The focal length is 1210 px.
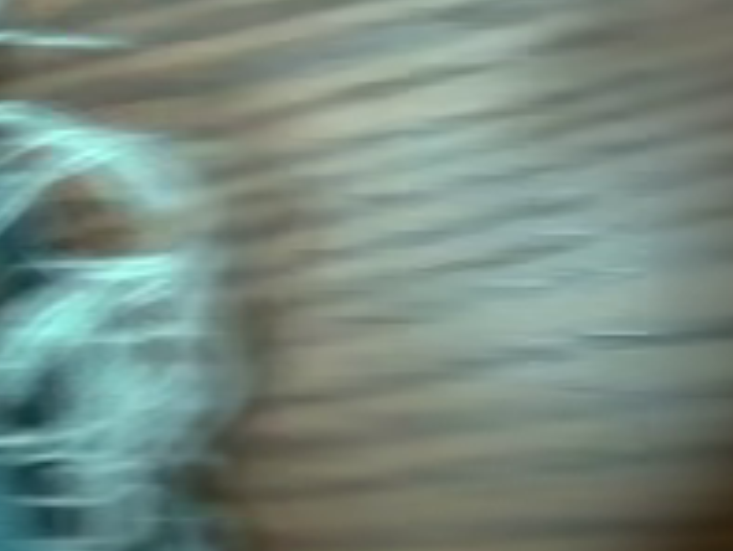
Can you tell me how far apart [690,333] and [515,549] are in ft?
0.070

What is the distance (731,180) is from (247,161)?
36 millimetres

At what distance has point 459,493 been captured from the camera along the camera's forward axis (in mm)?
98

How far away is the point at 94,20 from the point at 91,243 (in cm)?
1.9

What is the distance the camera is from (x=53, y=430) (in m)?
0.106

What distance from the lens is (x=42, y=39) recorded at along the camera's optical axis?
0.337 ft

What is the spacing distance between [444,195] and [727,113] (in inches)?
0.80

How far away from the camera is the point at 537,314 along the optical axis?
94 millimetres

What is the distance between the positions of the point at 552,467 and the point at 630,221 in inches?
0.77

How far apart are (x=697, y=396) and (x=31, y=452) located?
5.6 cm

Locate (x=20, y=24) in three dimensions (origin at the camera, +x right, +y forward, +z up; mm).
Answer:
(-30, 103, 22)

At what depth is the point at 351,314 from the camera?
0.322ft

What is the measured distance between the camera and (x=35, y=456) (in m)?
0.107

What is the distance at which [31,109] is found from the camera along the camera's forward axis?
10.3cm

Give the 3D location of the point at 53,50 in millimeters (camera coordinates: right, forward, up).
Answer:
(-27, 102, 19)

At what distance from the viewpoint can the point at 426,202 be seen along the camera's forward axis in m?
0.096

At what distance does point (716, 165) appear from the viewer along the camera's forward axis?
9.0cm

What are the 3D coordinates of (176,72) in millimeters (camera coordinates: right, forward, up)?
(-16, 100, 17)
